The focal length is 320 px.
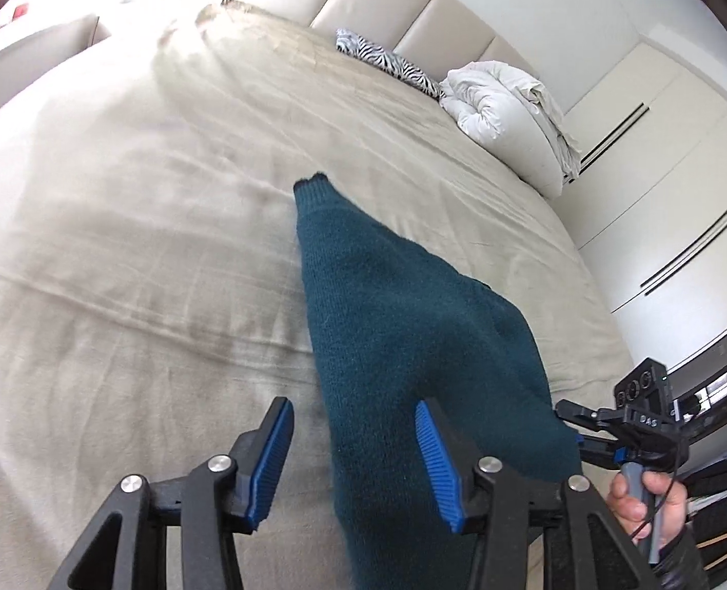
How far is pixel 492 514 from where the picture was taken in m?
0.056

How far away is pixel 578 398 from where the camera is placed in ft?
1.235

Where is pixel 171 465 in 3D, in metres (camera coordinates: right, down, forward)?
(-0.082, 0.071, 0.102)

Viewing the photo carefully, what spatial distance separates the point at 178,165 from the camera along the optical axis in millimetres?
206

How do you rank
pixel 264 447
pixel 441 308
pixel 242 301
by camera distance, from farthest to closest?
pixel 441 308 > pixel 242 301 > pixel 264 447

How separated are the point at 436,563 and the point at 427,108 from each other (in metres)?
1.292

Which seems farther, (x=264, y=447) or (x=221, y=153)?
(x=221, y=153)

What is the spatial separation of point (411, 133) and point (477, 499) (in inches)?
28.01

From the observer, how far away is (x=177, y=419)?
11.6cm

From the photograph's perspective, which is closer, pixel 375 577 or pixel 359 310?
pixel 375 577

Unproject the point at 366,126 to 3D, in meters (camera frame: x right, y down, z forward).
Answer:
(0.006, -0.290, 0.487)

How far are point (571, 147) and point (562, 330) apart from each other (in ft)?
3.981

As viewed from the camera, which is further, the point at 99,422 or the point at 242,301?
the point at 242,301

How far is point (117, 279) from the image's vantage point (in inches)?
5.24

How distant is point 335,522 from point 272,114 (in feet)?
1.372

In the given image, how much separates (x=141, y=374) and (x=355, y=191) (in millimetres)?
274

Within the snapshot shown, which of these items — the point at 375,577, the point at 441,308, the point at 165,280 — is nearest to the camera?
the point at 375,577

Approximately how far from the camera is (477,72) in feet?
3.729

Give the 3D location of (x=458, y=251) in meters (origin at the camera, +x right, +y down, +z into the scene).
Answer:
(0.121, -0.056, 0.388)

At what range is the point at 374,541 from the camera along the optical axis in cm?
11.9

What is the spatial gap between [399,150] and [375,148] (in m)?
0.070

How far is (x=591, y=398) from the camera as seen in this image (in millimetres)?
408

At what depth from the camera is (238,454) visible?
0.250 feet
